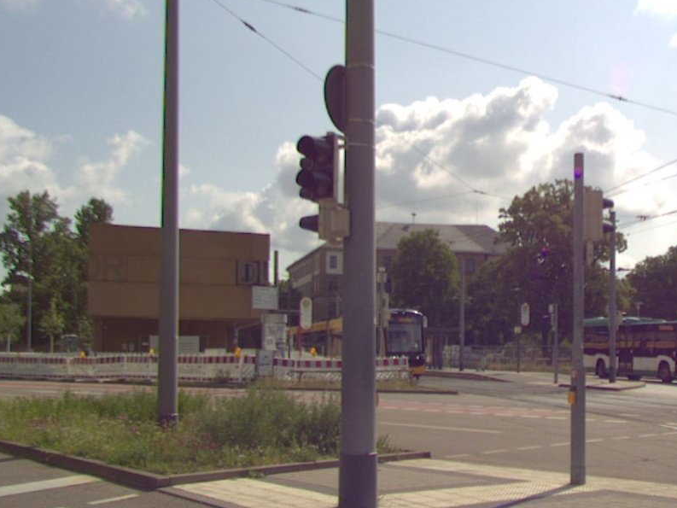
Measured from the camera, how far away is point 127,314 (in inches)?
1856

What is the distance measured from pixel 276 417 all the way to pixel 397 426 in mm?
5319

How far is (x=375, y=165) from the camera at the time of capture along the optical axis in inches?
303

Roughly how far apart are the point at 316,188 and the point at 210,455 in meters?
4.03

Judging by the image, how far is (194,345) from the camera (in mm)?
48311

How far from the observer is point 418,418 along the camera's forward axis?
61.1ft

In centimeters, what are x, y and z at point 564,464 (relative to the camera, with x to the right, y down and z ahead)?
(292, 266, 1063)

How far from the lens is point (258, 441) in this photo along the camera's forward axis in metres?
10.9

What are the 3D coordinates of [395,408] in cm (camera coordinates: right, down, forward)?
(149, 387, 2197)

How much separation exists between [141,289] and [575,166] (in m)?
40.6

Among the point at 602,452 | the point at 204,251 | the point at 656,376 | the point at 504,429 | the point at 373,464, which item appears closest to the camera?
the point at 373,464

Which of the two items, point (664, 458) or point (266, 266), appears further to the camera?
point (266, 266)

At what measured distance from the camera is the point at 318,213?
7765 mm

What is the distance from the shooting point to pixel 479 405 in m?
22.7

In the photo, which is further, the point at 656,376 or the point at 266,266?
the point at 266,266

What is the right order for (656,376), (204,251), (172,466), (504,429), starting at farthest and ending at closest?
(204,251) → (656,376) → (504,429) → (172,466)

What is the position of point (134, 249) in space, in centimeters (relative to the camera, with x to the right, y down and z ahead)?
(-1040, -14, 4759)

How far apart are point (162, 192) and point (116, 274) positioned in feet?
115

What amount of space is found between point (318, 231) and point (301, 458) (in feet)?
12.7

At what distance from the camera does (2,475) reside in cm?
1033

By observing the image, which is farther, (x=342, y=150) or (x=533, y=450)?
(x=533, y=450)

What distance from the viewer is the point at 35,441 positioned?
12.0 metres

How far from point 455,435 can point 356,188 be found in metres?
8.42
